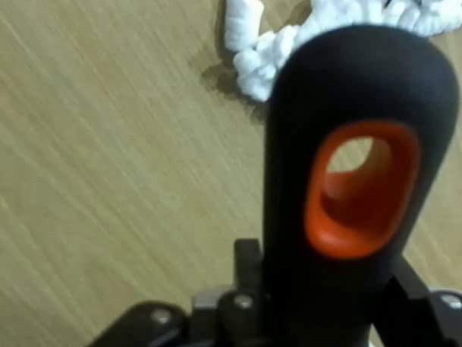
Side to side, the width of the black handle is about 36 mm.
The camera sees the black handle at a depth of 97 mm.
